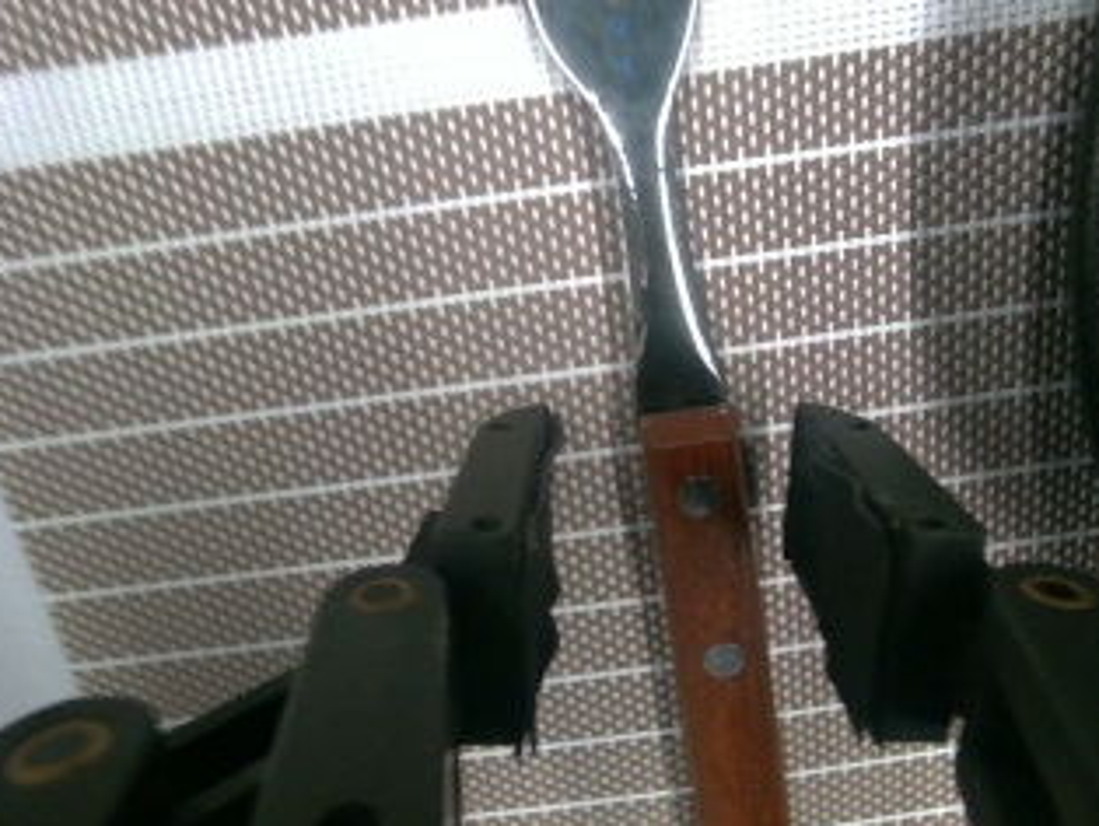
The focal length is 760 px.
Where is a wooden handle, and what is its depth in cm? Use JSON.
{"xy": [691, 439], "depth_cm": 10.4}
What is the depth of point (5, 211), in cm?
10.2
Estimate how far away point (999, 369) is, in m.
0.113
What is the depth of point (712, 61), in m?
0.099
